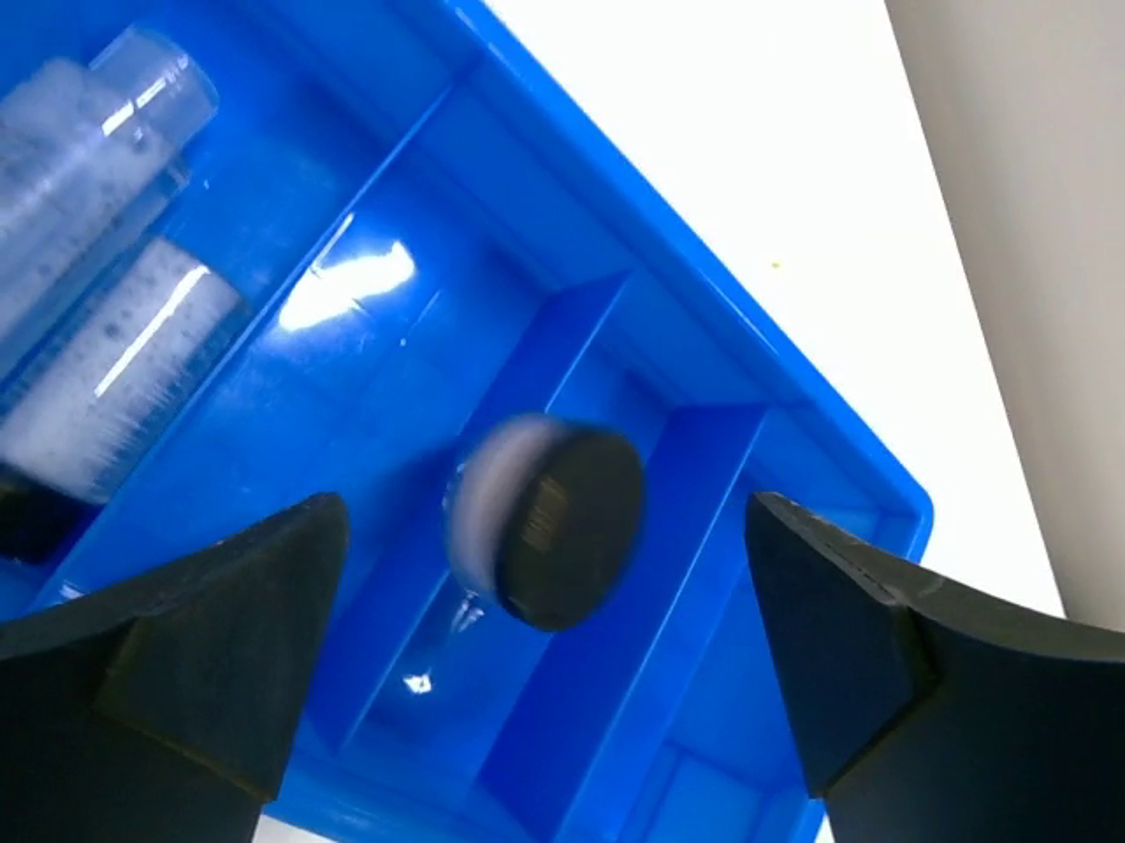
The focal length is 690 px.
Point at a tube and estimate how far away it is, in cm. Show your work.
Location: (106, 317)
Edge pixels: (35, 477), (203, 265)
Size in the image = √((203 − 35)² + (477 − 265)²) = 270 px
True size ≈ 6.8 cm
Depth = focal length × true size ÷ size in the image = 690 × 6.8 ÷ 270 = 17.4 cm
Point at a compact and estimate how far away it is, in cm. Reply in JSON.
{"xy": [542, 524], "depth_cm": 19.1}
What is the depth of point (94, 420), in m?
0.173
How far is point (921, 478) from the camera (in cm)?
42.6
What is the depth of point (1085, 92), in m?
0.393
